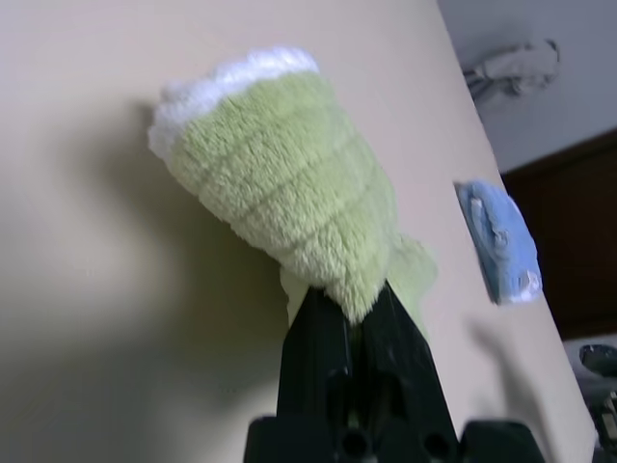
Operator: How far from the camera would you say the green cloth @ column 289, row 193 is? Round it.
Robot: 9 cm
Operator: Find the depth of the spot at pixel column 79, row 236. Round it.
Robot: 13 cm
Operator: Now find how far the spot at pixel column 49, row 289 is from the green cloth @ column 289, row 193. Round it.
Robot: 8 cm
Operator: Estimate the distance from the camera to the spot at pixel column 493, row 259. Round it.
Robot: 43 cm
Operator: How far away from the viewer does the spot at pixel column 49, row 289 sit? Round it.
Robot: 12 cm
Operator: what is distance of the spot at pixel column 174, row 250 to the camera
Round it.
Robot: 15 cm
